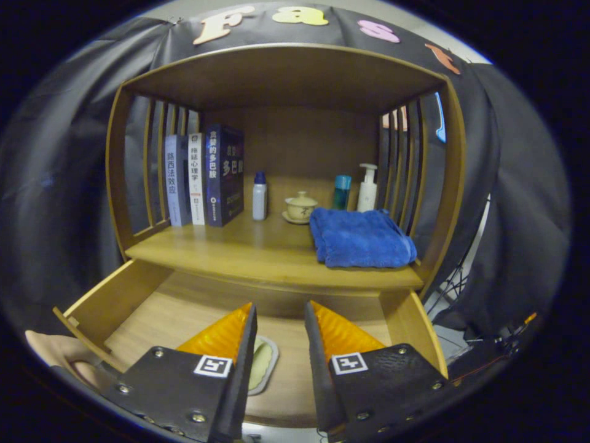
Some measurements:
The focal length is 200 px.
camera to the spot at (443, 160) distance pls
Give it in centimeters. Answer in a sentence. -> Relative to the camera, the spot at (443, 160) sits at a depth of 55.1 cm.
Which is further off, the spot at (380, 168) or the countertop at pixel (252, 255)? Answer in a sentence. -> Of the pair the spot at (380, 168) and the countertop at pixel (252, 255), the one farther out is the spot at (380, 168).
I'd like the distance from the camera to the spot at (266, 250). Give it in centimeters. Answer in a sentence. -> In this image, the depth of the spot at (266, 250) is roughly 35.0 cm.
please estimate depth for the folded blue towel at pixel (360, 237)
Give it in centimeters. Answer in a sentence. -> In this image, the depth of the folded blue towel at pixel (360, 237) is roughly 30.9 cm.
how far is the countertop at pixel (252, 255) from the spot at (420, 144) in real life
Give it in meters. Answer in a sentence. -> The estimated distance from the countertop at pixel (252, 255) to the spot at (420, 144) is 0.378 m.
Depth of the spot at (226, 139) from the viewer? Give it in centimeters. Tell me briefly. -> The depth of the spot at (226, 139) is 41.4 cm.
